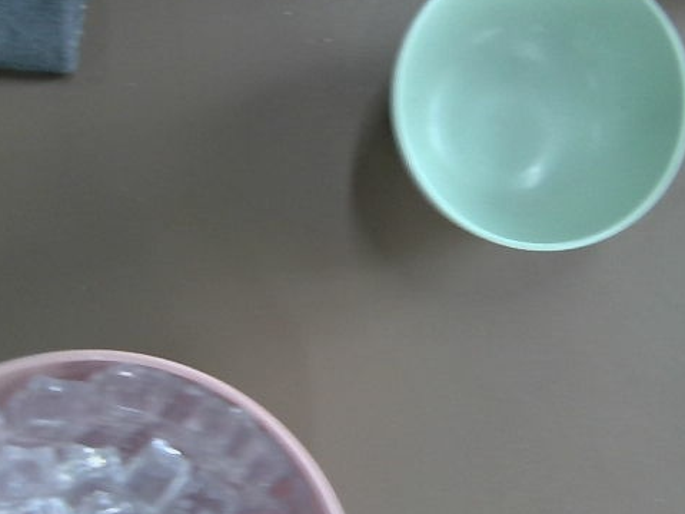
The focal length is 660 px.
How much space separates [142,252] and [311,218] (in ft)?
0.284

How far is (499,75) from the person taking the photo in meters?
0.341

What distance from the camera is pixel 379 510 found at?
336 millimetres

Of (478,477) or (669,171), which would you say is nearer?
(669,171)

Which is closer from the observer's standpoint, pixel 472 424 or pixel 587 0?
pixel 587 0

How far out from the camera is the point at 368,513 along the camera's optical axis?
33.5 centimetres

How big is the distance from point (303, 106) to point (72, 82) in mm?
118

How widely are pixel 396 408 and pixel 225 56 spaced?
200 mm

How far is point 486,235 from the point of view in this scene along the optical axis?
285 millimetres

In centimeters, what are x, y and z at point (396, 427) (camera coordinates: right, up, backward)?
(2.7, -8.6, -33.8)

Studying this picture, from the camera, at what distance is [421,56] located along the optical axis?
0.308m

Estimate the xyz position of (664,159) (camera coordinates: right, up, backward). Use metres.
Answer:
(0.146, 0.044, -0.305)

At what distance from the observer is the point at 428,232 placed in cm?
34.3

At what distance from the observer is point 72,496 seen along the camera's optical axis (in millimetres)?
260

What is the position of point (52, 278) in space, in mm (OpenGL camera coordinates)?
(-144, -11, -322)

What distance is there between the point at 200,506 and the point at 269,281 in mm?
112

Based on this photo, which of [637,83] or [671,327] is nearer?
[637,83]

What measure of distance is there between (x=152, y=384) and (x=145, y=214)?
106mm

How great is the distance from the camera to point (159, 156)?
0.329 metres

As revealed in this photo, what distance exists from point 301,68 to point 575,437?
0.236 meters

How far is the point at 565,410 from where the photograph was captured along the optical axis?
348mm
